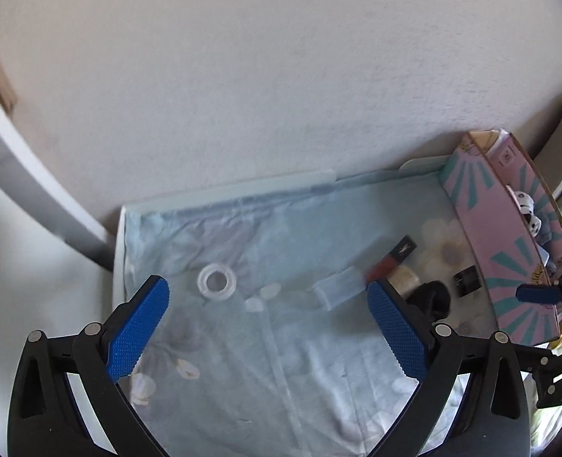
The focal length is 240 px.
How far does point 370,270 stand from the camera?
263 millimetres

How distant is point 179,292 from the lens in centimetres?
24.1

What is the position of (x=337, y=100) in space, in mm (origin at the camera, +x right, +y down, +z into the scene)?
(53, -116, 194)

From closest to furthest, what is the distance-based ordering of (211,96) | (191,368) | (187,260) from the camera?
(211,96)
(191,368)
(187,260)

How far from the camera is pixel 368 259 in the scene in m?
0.270

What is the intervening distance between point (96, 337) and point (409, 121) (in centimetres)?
31.4

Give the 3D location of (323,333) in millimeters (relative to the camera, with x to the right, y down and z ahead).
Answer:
(44, 107, 228)

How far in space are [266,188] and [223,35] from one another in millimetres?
183

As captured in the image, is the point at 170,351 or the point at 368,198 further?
the point at 368,198

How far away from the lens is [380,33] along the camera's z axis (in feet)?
0.438

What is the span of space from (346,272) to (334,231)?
0.173 ft

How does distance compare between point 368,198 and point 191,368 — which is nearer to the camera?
point 191,368

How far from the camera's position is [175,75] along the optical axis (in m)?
0.135

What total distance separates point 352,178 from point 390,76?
150 mm

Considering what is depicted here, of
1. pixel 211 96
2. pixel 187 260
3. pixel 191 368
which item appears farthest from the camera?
pixel 187 260

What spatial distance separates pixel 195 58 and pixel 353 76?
0.131 m

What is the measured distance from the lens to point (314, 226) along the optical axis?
289 mm

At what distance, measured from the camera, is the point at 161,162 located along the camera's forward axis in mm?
204

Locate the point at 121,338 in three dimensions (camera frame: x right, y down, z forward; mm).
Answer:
(-55, 40, 65)

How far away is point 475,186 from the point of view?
0.810 ft

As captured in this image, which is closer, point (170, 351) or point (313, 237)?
point (170, 351)

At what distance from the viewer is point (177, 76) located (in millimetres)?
136

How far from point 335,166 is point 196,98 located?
180 mm
